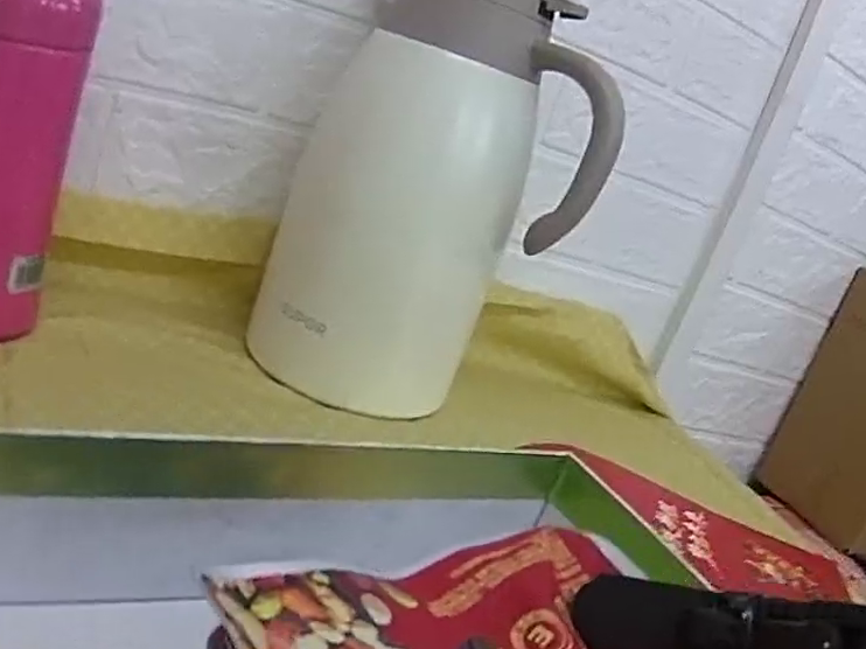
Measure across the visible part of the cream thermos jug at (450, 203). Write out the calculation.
Real size ≈ 14.6 cm
Opposite edges: (310, 133), (543, 250)
Size in the image = √((543 − 310)² + (250 − 133)²) = 261 px
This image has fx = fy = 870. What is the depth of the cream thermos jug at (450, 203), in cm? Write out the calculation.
Depth = focal length × real size / size in the image = 870 × 14.6 / 261 = 48.7 cm
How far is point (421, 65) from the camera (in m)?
0.430
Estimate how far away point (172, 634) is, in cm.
28.6
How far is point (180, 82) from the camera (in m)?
0.476
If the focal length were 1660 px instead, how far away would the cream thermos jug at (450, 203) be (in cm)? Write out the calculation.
Depth = focal length × real size / size in the image = 1660 × 14.6 / 261 = 92.9 cm
